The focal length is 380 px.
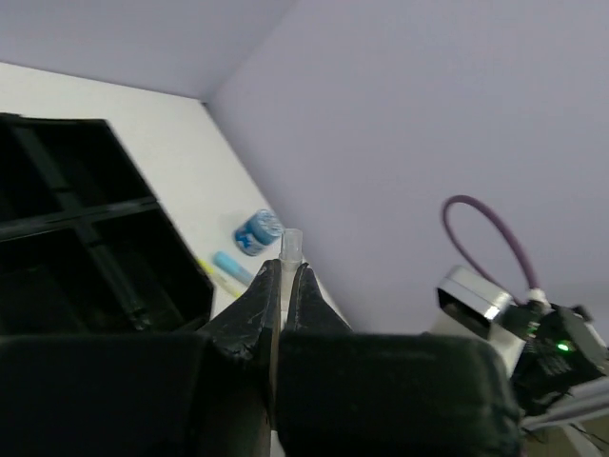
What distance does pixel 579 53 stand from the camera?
0.613 metres

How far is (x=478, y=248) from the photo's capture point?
73.7 cm

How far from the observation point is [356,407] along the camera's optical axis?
0.030m

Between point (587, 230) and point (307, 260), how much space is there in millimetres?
561

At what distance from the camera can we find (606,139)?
618 millimetres

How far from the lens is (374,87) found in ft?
2.529

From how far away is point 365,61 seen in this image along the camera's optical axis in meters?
0.769

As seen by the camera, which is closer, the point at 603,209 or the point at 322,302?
the point at 322,302

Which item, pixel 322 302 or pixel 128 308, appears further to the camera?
pixel 128 308

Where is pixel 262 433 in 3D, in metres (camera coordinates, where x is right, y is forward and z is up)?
(-0.009, 0.075, -0.041)

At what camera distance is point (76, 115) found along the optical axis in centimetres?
58.6

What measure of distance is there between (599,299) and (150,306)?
758 mm

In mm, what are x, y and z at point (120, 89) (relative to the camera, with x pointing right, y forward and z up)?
(-352, 706, 272)

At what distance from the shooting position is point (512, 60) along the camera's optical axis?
65.7 centimetres

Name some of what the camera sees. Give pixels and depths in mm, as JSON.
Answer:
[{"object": "thin translucent pen", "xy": [290, 246], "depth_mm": 136}]

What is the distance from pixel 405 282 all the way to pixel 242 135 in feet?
1.721

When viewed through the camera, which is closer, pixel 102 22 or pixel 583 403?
pixel 102 22

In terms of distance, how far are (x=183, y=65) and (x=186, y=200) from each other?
1.017 feet
